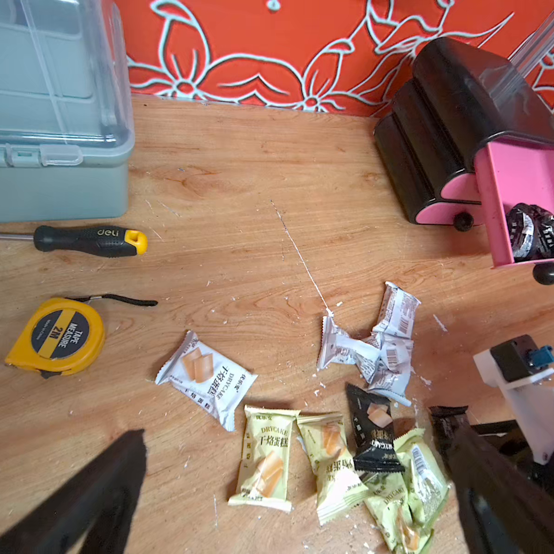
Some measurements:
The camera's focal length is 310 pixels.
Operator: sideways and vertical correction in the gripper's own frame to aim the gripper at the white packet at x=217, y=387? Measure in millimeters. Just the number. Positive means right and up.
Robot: [-71, -135]
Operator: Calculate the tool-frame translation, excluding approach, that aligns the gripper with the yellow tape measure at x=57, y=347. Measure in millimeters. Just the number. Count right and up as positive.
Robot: [-199, -85]
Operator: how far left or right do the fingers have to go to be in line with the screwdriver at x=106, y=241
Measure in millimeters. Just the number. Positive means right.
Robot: -189
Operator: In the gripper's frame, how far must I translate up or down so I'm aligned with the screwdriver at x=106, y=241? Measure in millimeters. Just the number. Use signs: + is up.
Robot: -31
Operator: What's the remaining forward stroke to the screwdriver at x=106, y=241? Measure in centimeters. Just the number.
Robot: 22.9
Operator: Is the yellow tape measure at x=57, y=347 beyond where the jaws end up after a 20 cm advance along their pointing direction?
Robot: no
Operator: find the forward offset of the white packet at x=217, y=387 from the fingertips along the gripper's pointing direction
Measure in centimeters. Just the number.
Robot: 14.8
